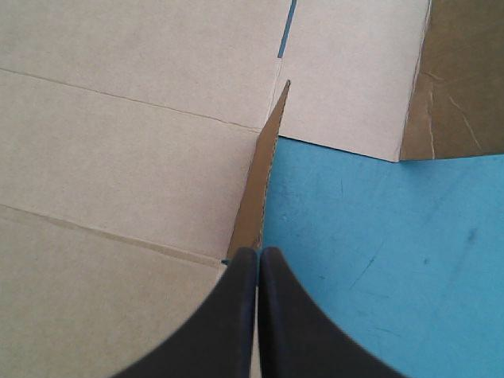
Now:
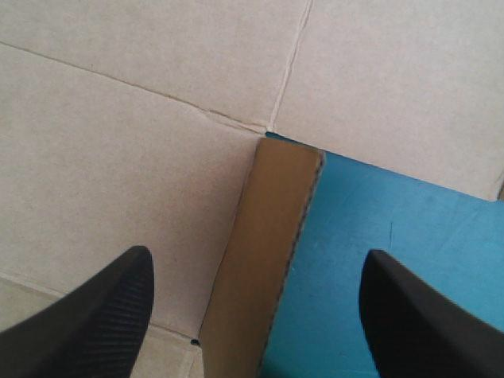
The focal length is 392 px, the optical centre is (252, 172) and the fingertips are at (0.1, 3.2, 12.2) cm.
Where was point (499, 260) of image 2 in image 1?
[410, 199]
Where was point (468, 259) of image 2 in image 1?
[391, 199]
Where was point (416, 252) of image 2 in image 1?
[359, 199]
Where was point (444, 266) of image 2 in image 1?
[378, 205]
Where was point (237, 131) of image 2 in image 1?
[245, 132]
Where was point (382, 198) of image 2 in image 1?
[334, 166]
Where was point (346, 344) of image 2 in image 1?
[324, 269]
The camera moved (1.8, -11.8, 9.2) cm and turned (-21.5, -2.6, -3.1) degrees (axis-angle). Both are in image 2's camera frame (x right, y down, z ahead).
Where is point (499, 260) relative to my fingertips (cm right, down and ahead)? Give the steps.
Match in image 1: (410, 199)
Lens distortion: small
With the camera's turn undone = (410, 199) rotated by (21.5, 2.6, 3.1) degrees = (441, 57)
Shift in y = 57 - 260 = -203 px
Pixels from centre = 57 - 172 = -115 px
Depth = (focal length · move down - pixels from centre · move ahead) / shift = (392 · (-11.8) - (-115) · 9.2) / (-203) = (-4625.6 - (-1058)) / (-203) = -3567.6 / (-203) = 17.6 cm
Right of the camera = (x - centre x) · depth / focal length = (499 - 252) · 17.6 / 392 = 11.1 cm
Down from the camera = (y - centre y) · depth / focal length = (260 - 172) · 17.6 / 392 = 4.0 cm
Offset = (right, down, depth) - fingertips = (11.1, 4.0, 17.6) - (0.1, 3.2, 12.2) = (11.0, 0.8, 5.4) cm
Between the fingers? no
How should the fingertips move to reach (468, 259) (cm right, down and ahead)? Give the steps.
Match in image 1: (391, 199)
Lens distortion: small
With the camera's turn undone = (391, 199) rotated by (21.5, 2.6, 3.1) degrees = (420, 56)
Shift in y = 56 - 259 = -203 px
Pixels from centre = 56 - 172 = -116 px
Depth = (focal length · move down - pixels from centre · move ahead) / shift = (392 · (-11.8) - (-116) · 9.2) / (-203) = (-4625.6 - (-1067.2)) / (-203) = -3558.4 / (-203) = 17.5 cm
Right of the camera ≈ 9.5 cm
Down from the camera ≈ 3.8 cm
Offset = (right, down, depth) - fingertips = (9.5, 3.8, 17.5) - (0.1, 3.2, 12.2) = (9.4, 0.6, 5.3) cm
Between the fingers? no
